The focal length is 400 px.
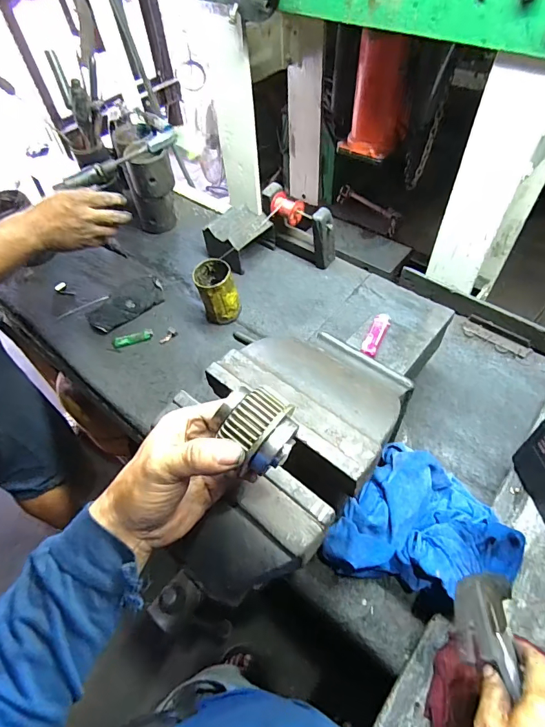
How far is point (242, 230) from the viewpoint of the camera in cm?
90.2

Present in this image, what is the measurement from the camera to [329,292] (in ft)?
2.915

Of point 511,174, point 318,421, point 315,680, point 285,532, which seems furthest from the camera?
point 315,680

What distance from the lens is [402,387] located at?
510 millimetres

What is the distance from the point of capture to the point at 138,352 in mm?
826

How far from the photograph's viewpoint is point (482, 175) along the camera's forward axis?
0.742 meters

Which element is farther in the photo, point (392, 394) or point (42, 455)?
point (42, 455)

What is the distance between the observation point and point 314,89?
1.154 meters

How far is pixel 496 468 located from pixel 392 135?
31.30 inches

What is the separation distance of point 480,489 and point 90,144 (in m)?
1.089

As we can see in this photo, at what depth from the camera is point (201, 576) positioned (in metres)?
0.389

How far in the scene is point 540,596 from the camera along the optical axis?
50.5 cm

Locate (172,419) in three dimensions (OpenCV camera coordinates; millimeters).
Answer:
(-80, 45, 324)

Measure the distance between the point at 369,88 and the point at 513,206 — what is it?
0.468m

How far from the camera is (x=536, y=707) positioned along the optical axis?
329mm

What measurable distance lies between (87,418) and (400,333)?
0.903 meters

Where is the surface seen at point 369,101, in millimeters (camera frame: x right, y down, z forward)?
(212, -577, 889)

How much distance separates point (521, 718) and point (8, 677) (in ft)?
1.285

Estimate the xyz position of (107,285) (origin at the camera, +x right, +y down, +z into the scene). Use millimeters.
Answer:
(-394, -186, 964)

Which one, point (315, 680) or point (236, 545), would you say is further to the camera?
point (315, 680)

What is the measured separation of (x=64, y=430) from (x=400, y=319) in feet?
2.927

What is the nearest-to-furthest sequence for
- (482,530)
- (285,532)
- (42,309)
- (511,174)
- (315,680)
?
(285,532)
(482,530)
(511,174)
(42,309)
(315,680)

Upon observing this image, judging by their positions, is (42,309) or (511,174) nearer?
(511,174)
